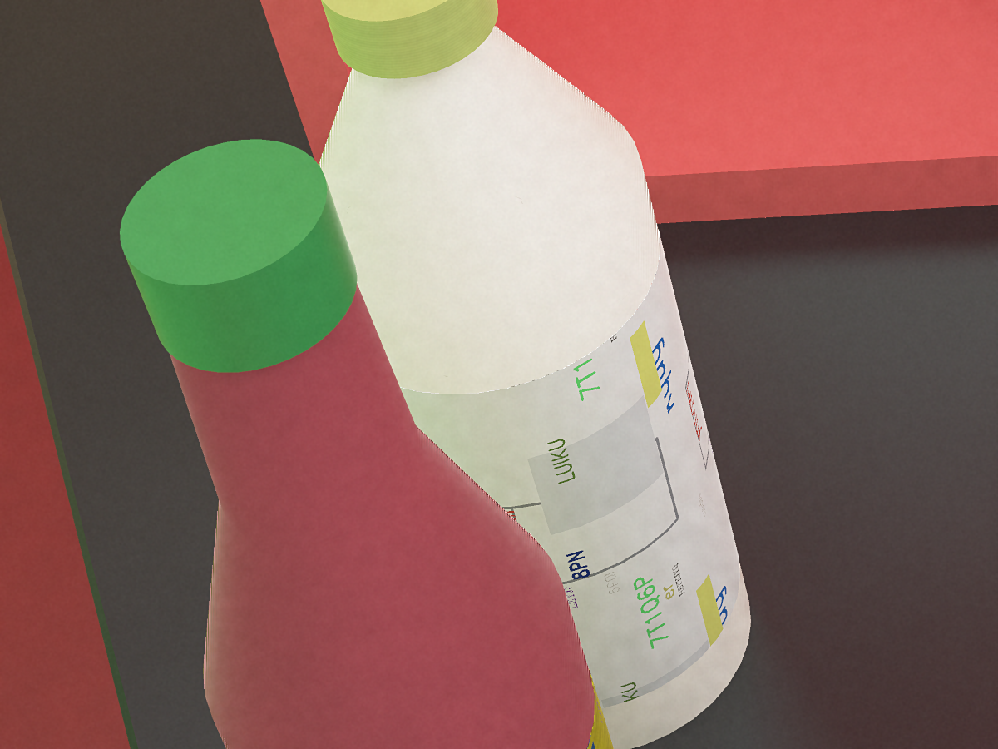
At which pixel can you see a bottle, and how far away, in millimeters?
(540,336), 560 millimeters

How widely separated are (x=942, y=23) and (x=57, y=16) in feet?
0.86

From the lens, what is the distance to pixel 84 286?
787 millimetres

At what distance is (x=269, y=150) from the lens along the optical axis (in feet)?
1.43

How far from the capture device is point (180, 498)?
724 mm

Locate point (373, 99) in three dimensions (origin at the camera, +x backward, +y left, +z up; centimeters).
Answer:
(-54.9, 2.3, 4.9)

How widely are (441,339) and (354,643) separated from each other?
11.1cm

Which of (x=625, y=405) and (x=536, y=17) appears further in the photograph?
(x=536, y=17)

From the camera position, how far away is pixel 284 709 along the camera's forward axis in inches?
18.41

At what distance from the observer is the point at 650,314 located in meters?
0.58

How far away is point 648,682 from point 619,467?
0.06 metres

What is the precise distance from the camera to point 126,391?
2.478ft

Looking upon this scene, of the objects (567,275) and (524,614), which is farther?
(567,275)

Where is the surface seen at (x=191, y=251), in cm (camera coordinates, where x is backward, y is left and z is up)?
(-42.2, 4.2, 1.7)

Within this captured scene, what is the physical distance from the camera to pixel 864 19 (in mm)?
770

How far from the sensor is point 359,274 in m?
0.56

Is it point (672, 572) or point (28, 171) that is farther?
point (28, 171)

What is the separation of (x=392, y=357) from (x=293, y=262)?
14.9 cm
